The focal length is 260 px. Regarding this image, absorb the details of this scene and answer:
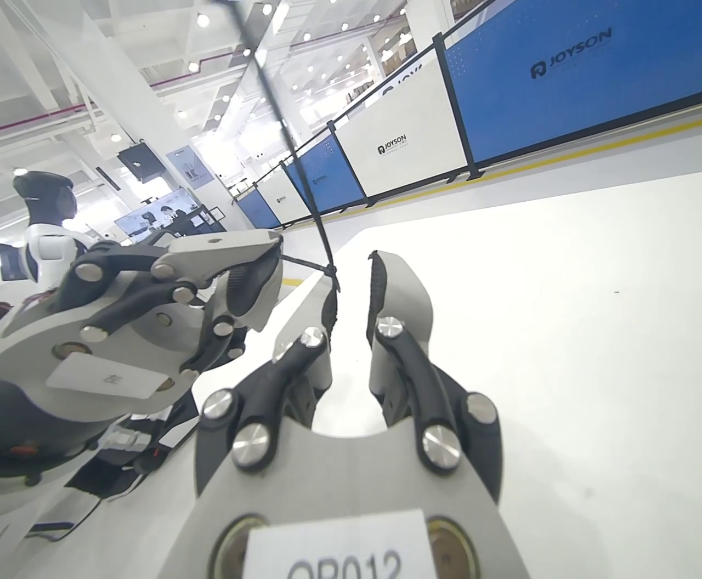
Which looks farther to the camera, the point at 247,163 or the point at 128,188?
the point at 247,163

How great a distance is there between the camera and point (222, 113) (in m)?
6.24

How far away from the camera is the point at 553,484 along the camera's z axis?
158mm

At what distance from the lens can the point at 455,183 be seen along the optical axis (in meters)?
2.30

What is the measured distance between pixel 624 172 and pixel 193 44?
26.158ft

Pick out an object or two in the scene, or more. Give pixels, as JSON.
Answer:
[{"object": "thin black zip tie", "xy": [285, 131]}]

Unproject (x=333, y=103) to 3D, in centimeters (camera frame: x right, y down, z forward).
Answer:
(-59.3, -472.8, 666.9)

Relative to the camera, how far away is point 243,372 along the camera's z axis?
0.44 metres

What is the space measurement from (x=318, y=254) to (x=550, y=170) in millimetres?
2024

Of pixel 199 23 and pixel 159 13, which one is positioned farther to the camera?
pixel 199 23

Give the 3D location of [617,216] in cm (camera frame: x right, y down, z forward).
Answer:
(32.3, -7.5, 30.6)

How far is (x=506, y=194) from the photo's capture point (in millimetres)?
1725

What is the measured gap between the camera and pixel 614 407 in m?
0.17

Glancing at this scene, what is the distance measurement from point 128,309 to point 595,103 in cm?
245.6

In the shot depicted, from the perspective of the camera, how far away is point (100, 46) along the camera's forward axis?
3560 mm

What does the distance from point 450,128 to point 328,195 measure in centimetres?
184.1

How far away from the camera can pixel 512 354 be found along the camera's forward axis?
0.778ft

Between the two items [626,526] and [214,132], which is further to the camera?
[214,132]
